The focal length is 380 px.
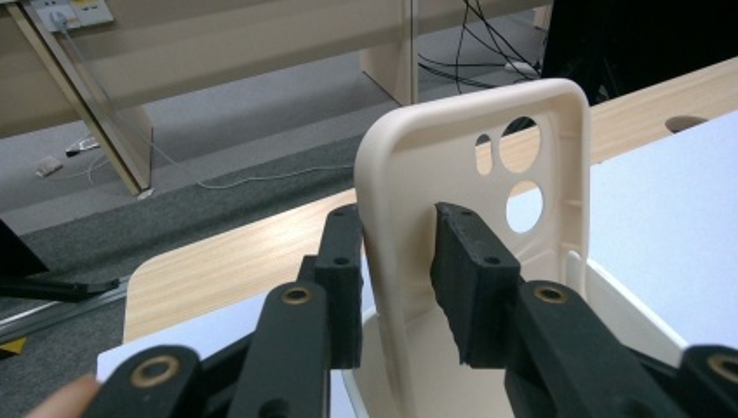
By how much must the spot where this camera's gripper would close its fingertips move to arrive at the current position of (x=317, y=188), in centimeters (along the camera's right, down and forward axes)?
(-20.5, -8.7, 134.6)

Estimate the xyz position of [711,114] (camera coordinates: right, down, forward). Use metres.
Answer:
(0.364, -0.101, 0.398)

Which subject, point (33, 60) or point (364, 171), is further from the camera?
point (33, 60)

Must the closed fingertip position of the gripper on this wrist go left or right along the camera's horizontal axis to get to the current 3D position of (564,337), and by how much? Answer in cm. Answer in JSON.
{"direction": "right", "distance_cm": 2.1}

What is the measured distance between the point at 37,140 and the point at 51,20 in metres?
1.22

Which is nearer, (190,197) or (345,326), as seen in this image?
(345,326)

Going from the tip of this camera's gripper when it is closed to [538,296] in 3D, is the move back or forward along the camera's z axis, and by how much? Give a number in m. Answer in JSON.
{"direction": "back", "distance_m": 0.046}

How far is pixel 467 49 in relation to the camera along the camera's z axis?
2.07 m

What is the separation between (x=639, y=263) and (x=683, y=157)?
5.58 inches

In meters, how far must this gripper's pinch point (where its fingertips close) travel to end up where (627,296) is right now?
0.07

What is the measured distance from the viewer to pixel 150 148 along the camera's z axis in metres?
1.79

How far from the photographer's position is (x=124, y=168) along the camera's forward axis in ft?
4.85

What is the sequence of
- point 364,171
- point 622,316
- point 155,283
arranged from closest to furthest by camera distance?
point 364,171
point 622,316
point 155,283

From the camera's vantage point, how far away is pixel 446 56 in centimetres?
204.0

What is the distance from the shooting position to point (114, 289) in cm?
120.9

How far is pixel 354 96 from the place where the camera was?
1984 mm

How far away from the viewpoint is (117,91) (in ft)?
4.33

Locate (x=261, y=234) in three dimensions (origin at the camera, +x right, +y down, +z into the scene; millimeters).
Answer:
(-95, 22, 336)

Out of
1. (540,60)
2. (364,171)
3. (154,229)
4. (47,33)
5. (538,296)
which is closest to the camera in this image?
(538,296)

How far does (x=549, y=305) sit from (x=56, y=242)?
5.872 feet

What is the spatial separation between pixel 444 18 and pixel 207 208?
1.23 metres

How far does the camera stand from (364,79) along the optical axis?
6.953 feet

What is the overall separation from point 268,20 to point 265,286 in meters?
1.34

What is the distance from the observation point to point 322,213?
1.141 ft

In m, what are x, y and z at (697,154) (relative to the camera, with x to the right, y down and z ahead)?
(0.283, -0.048, 0.322)

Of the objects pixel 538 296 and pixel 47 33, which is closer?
pixel 538 296

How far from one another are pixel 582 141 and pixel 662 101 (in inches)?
15.63
